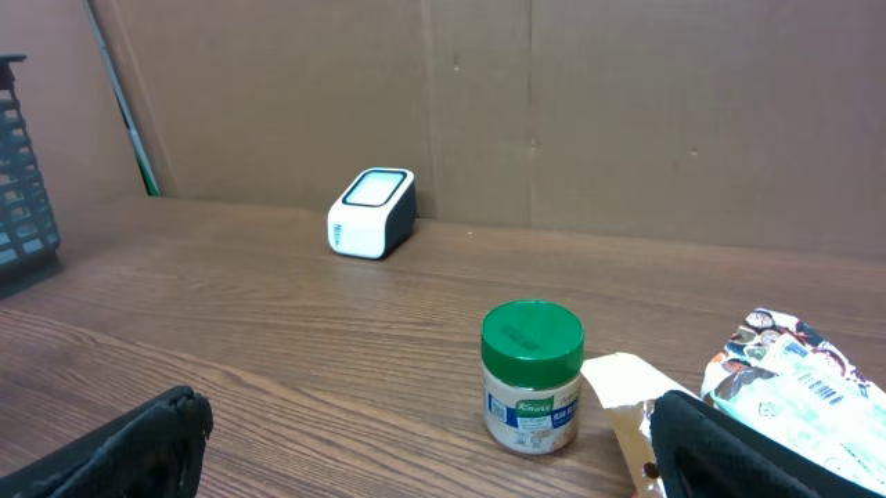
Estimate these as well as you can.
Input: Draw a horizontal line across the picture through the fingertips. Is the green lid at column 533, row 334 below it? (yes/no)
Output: No.
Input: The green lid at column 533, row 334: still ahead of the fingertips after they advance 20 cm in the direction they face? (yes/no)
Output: no
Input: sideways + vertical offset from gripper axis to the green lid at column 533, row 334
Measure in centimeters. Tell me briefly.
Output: Shift 5.9 cm right and 9.7 cm down.
